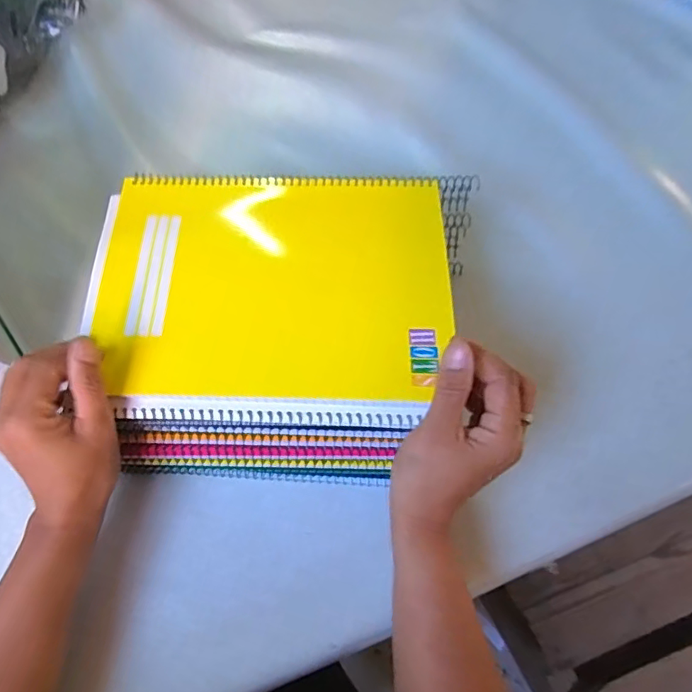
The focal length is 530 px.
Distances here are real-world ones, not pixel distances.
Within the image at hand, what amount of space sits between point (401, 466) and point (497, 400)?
0.224 ft

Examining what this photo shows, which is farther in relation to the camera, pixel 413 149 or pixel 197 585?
pixel 413 149

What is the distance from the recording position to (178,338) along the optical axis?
35.8 centimetres

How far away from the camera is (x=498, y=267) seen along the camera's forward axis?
551mm

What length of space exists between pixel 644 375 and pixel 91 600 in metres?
0.47

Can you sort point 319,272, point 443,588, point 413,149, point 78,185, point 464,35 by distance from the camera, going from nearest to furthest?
1. point 443,588
2. point 319,272
3. point 78,185
4. point 413,149
5. point 464,35

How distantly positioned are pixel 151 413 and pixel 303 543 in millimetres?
148

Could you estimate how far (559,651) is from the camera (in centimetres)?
91.0

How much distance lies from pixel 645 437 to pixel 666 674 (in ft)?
2.46

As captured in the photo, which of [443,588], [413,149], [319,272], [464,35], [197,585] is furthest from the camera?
[464,35]

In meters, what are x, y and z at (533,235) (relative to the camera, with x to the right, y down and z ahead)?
(0.174, -0.098, 0.570)

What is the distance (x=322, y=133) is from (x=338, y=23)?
22.1 cm

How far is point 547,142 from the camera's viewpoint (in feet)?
2.10

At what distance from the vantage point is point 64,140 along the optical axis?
0.58 metres

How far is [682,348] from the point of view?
503mm

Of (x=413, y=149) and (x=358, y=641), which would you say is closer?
(x=358, y=641)

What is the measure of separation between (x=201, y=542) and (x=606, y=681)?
89.1 cm

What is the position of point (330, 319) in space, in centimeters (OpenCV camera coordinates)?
(-1.4, -1.5, 38.5)

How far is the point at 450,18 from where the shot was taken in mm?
786

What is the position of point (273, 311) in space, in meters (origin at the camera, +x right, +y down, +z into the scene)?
(-0.054, -0.022, 0.385)

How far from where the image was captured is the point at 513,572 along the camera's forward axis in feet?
1.25

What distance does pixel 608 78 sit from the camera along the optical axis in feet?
2.41
